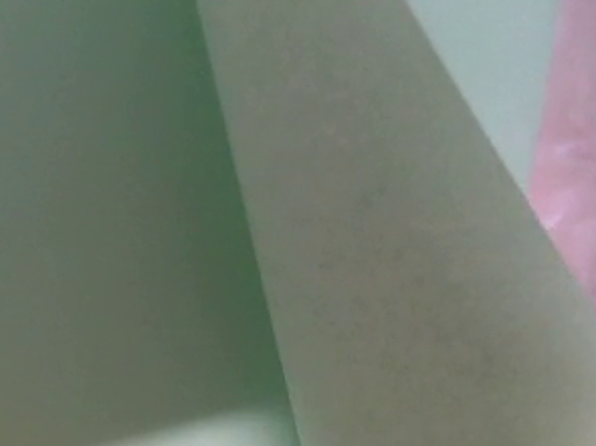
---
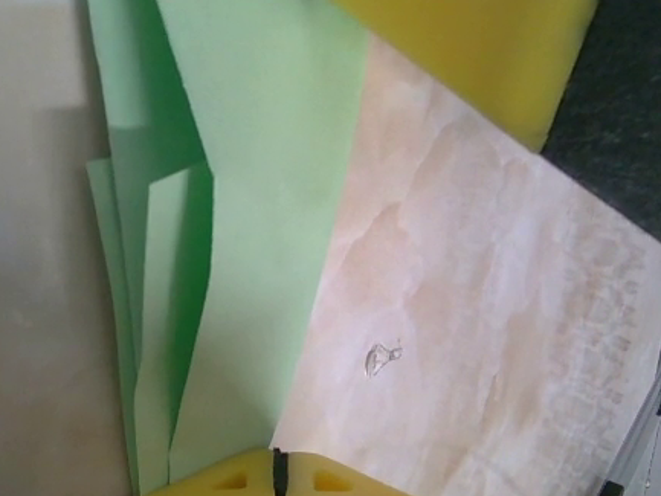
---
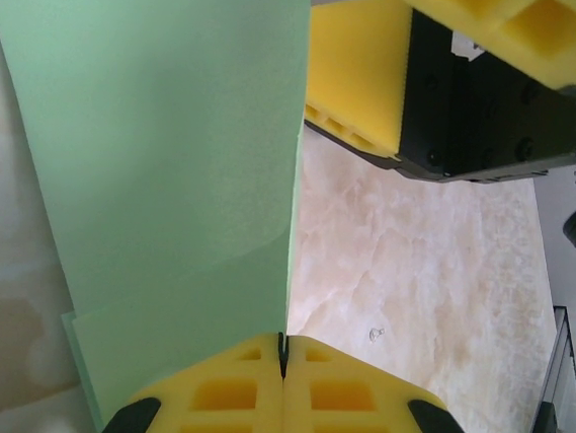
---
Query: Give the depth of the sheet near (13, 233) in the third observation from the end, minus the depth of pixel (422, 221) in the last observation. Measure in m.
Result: -0.165m
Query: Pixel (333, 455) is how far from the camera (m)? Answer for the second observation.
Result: approx. 0.114m
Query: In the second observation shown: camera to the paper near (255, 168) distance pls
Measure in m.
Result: approx. 0.077m
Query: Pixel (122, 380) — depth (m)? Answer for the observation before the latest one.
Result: approx. 0.069m
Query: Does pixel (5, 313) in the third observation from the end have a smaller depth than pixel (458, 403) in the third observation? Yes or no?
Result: yes
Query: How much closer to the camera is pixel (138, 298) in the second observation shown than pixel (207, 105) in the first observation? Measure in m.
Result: 0.026m
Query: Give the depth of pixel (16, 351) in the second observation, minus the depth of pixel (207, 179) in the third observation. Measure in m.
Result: -0.063m
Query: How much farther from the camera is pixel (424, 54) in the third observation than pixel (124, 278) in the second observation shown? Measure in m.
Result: 0.069m
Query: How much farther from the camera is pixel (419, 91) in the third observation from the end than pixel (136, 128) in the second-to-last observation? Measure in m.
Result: 0.021m
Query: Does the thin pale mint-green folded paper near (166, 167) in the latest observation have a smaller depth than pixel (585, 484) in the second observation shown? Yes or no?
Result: yes
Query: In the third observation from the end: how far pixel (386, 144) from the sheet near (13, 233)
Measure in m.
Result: approx. 0.039m
